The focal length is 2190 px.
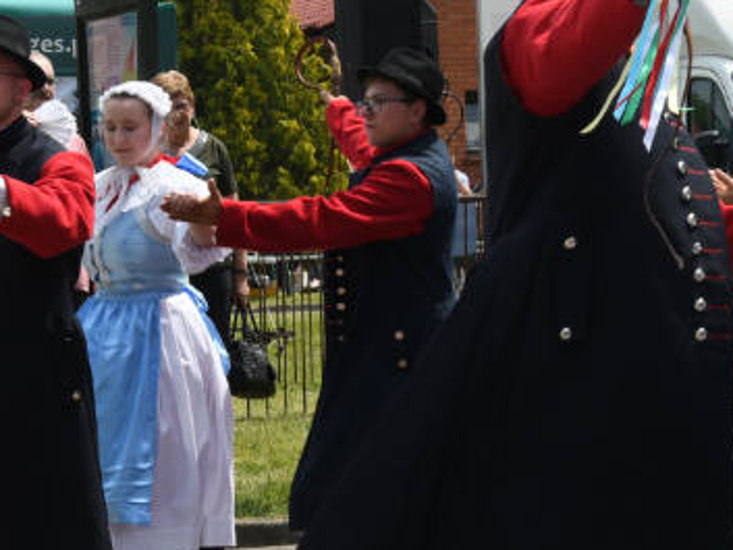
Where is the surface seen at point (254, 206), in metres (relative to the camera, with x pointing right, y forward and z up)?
(-0.30, 5.80, 0.18)

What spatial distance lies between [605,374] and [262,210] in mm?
2027

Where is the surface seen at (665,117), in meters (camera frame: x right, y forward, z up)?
(0.56, 4.08, 0.29)

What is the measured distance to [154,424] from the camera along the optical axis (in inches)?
270

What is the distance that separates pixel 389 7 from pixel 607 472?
4.19 metres

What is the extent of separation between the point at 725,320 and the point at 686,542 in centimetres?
42

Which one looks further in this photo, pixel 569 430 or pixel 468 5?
pixel 468 5

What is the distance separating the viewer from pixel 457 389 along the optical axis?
401 cm

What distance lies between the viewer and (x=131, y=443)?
6.80 metres

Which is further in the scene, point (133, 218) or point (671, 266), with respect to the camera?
point (133, 218)

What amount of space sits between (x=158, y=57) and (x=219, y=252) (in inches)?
160

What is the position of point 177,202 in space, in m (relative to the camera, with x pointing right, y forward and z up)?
(-0.47, 5.46, 0.18)

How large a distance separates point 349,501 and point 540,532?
0.40 m

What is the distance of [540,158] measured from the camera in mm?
4041

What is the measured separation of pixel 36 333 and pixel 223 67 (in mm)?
23952

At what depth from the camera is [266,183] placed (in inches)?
1197

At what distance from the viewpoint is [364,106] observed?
6.53 m

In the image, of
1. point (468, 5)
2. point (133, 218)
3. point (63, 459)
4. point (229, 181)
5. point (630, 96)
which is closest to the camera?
point (630, 96)

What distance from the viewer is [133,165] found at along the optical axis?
7056 millimetres

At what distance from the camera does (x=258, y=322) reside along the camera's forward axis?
49.5 feet

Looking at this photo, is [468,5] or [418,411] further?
[468,5]

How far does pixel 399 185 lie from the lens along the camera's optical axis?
6.28 m

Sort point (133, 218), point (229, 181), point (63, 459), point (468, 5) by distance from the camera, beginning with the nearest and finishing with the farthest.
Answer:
point (63, 459) < point (133, 218) < point (229, 181) < point (468, 5)
